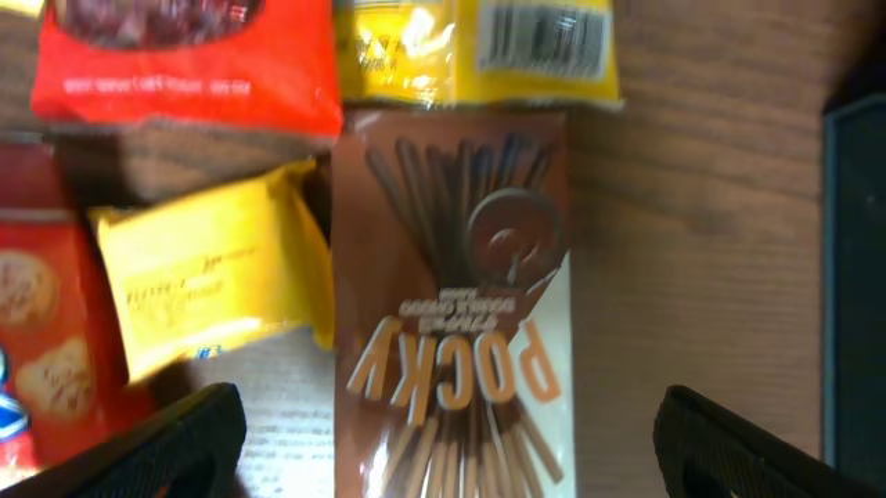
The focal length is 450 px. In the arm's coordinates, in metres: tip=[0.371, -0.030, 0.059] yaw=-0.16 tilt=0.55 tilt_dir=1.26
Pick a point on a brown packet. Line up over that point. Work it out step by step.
Brown packet: pixel (453, 365)
Going straight down, the gripper lands at: (431, 373)
Offset right in the picture ~ 0.007 m
Offset up in the picture ~ 0.002 m
Picture right, in the arm's axes = (cos(yaw), sin(yaw)) = (cos(-0.16), sin(-0.16)) = (0.987, -0.159)
Picture up, in the arm's axes = (-sin(yaw), cos(yaw)) = (0.159, 0.987)
Move = offset right * picture right + offset up * picture up = 0.007 * (0.987, -0.159) + 0.002 * (0.159, 0.987) = (0.007, 0.001) m
Target = tip + move = (0.371, -0.030) + (0.007, 0.001) = (0.378, -0.029) m
Length of the move = sqrt(0.007**2 + 0.001**2) = 0.007 m
Lined up before the move (within 0.02 m)? 0.007 < 0.02, so yes
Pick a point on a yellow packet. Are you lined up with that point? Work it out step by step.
Yellow packet: pixel (219, 267)
Going straight down, the gripper lands at: (431, 373)
Offset right in the picture ~ -0.064 m
Offset up in the picture ~ 0.031 m
Picture right, in the arm's axes = (cos(yaw), sin(yaw)) = (cos(-0.16), sin(-0.16)) = (0.987, -0.159)
Picture up, in the arm's axes = (-sin(yaw), cos(yaw)) = (0.159, 0.987)
Move = offset right * picture right + offset up * picture up = -0.064 * (0.987, -0.159) + 0.031 * (0.159, 0.987) = (-0.058, 0.041) m
Target = tip + move = (0.371, -0.030) + (-0.058, 0.041) = (0.313, 0.011) m
Length of the move = sqrt((-0.058)**2 + 0.041**2) = 0.071 m
Lined up (within 0.02 m)? 0.071 >= 0.02, so no
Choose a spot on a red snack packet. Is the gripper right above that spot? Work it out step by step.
Red snack packet: pixel (213, 61)
Going straight down, the gripper lands at: (431, 373)
Offset right in the picture ~ -0.064 m
Offset up in the picture ~ 0.090 m
Picture right, in the arm's axes = (cos(yaw), sin(yaw)) = (cos(-0.16), sin(-0.16)) = (0.987, -0.159)
Picture up, in the arm's axes = (-sin(yaw), cos(yaw)) = (0.159, 0.987)
Move = offset right * picture right + offset up * picture up = -0.064 * (0.987, -0.159) + 0.090 * (0.159, 0.987) = (-0.049, 0.099) m
Target = tip + move = (0.371, -0.030) + (-0.049, 0.099) = (0.322, 0.069) m
Length of the move = sqrt((-0.049)**2 + 0.099**2) = 0.110 m
Lined up (within 0.02 m)? 0.110 >= 0.02, so no
